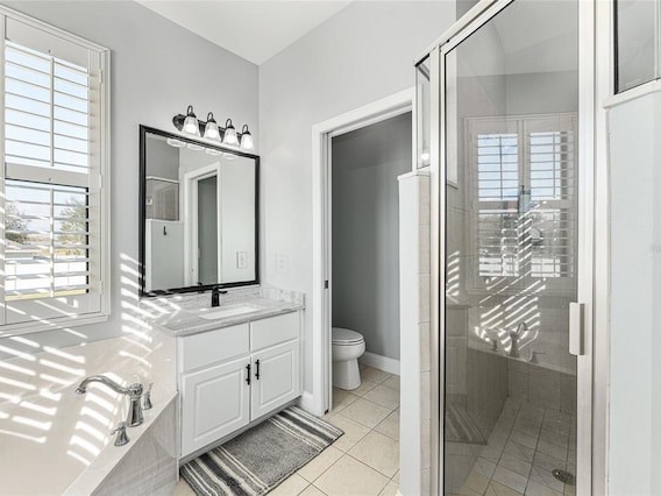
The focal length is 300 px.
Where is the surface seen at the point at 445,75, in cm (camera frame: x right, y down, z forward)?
(49, -74, 129)

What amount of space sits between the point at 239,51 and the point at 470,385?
283cm

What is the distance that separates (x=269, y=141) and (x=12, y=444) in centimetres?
240

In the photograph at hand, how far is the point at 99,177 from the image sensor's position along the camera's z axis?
1.70 m

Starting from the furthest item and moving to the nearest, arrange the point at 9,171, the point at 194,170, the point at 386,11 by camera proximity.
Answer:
the point at 194,170 > the point at 386,11 > the point at 9,171

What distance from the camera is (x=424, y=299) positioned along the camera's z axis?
132cm

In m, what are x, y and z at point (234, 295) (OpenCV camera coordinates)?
(-0.79, 0.39, 2.40)

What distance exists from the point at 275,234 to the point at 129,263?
3.53 ft

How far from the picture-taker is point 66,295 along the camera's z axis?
1.59 meters

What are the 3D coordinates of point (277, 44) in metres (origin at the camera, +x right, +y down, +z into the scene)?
(-0.43, -1.64, 2.38)

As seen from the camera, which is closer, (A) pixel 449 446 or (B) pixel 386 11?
(A) pixel 449 446

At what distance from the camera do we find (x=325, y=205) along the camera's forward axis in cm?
221

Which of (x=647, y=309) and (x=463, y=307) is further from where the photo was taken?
(x=463, y=307)

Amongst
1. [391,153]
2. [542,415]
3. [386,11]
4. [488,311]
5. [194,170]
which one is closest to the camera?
[542,415]

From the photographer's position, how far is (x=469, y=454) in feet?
4.01

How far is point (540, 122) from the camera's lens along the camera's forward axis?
3.12 feet

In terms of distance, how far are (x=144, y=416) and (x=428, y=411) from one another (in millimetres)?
1320

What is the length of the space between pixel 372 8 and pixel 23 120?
2.07m

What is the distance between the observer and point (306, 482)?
5.15 ft

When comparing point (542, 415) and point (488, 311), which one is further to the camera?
point (488, 311)

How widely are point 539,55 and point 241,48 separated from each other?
7.35ft

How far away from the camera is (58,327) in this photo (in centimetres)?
155

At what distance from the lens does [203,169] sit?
2.24 metres
